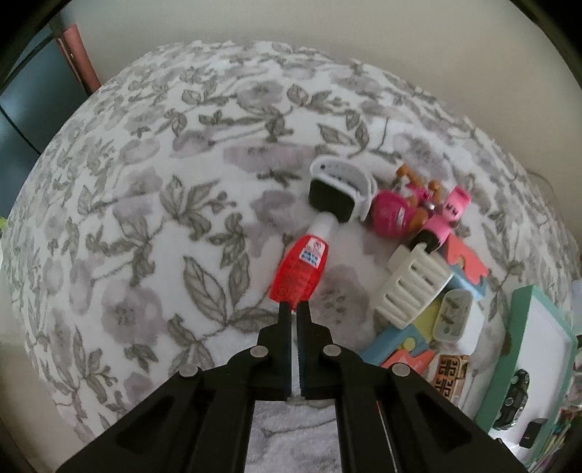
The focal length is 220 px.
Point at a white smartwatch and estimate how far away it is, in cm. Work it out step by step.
Pixel: (342, 189)
Opposite edges: (311, 175), (371, 205)
Span in pixels = sqrt((371 - 311)^2 + (205 - 175)^2) = 67 px
Real span ≈ 4.8 cm
Depth = focal length * real span / span in pixels = 220 * 4.8 / 67 = 15.8 cm
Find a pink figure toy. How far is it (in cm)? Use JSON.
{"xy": [435, 232], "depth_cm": 12.2}
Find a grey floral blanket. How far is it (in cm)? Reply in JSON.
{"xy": [154, 222], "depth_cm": 17.2}
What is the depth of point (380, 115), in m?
0.22
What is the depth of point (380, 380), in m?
0.06
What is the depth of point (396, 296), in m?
0.12
